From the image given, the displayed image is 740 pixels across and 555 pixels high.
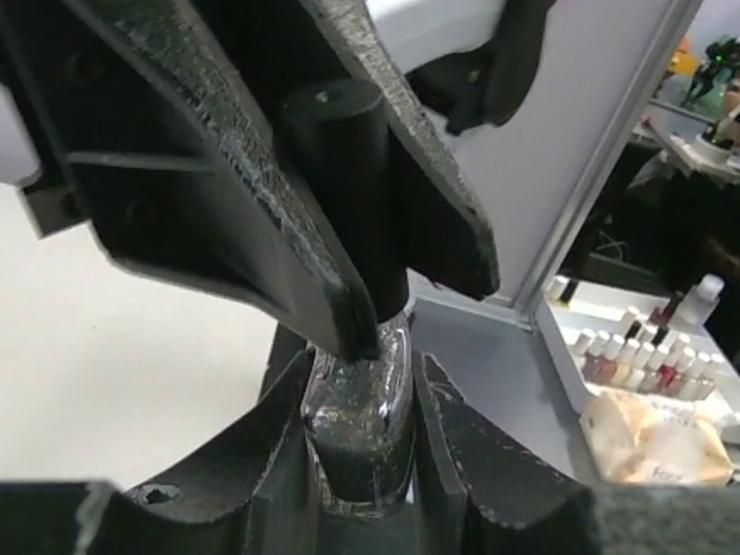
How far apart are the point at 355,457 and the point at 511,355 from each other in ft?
2.574

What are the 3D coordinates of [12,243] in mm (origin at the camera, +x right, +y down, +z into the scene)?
(-403, -38, 748)

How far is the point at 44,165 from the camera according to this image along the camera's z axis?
0.472 ft

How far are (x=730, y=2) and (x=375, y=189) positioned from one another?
3.676 meters

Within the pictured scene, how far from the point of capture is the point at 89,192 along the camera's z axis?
0.431 ft

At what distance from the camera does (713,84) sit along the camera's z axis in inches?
98.67

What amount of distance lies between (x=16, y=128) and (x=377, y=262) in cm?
89.3

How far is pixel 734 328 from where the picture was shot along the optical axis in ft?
6.794

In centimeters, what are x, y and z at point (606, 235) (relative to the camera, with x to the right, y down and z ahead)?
(87.2, -15.6, 244.7)

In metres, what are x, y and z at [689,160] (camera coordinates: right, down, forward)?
(0.899, -0.329, 1.862)

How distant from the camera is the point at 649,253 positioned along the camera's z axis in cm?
245.9

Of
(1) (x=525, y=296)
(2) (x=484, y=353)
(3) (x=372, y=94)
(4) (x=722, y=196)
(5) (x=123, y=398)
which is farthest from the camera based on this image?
(4) (x=722, y=196)

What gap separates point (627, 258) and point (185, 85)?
2.555m

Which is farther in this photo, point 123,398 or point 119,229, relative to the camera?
point 123,398

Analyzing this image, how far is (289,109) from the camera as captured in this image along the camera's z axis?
0.092 m

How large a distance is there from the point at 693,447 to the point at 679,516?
78.0cm

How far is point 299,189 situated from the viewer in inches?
3.61

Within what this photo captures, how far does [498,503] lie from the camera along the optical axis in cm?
7.0

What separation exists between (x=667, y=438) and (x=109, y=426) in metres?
0.568

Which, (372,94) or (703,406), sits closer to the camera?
(372,94)

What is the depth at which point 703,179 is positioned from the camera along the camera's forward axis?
6.505 feet

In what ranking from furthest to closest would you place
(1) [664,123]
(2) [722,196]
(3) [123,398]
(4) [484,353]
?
(1) [664,123], (2) [722,196], (4) [484,353], (3) [123,398]

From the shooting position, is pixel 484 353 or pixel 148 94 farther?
pixel 484 353
